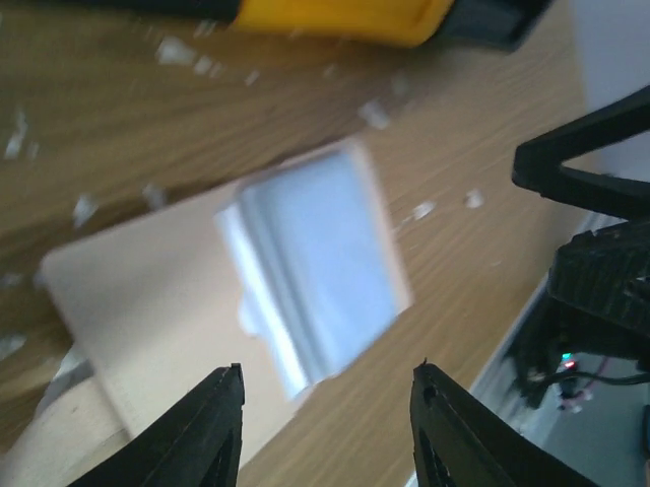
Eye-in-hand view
[request] Distance of the spot at (235, 156) from camera < 11 in? Yes or no?
[reply] yes
[request] So how far away from us is the spot at (61, 246) in this picture?
[reply] approx. 5.0 in
[request] Please report the distance between the lens and the spot at (545, 360).
[reply] approx. 14.1 in
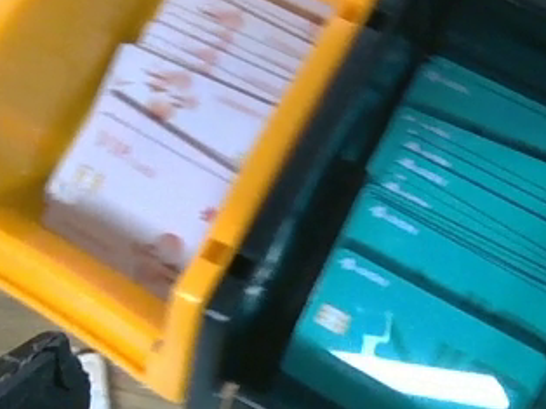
[request] Distance of the spot at (515, 228) from camera < 20 in? Yes or no?
[reply] yes
[request] So how far away from us is the spot at (319, 180) in this picture?
[reply] approx. 8.5 in
[request] Please report the distance between the lens and the spot at (86, 335).
[reply] approx. 10.3 in
